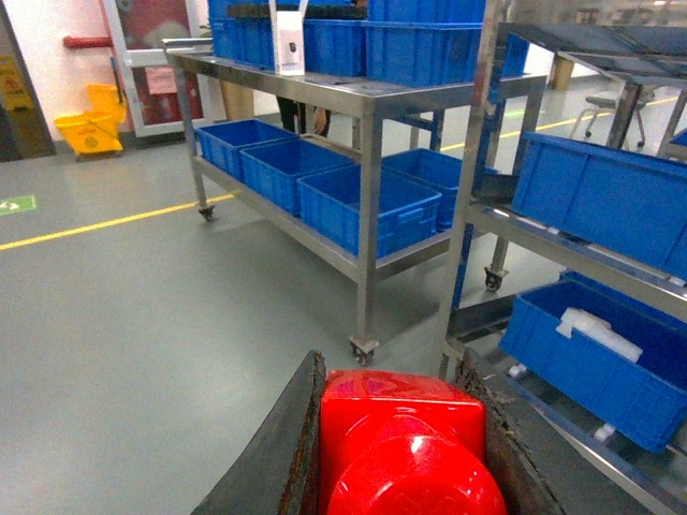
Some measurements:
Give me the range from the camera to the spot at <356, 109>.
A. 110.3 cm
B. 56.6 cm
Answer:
A
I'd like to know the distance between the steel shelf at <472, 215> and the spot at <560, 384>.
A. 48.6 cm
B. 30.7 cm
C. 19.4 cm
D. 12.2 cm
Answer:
A
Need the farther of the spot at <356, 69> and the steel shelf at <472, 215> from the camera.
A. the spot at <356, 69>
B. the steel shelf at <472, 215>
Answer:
A
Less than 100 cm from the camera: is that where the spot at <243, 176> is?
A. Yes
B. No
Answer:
B
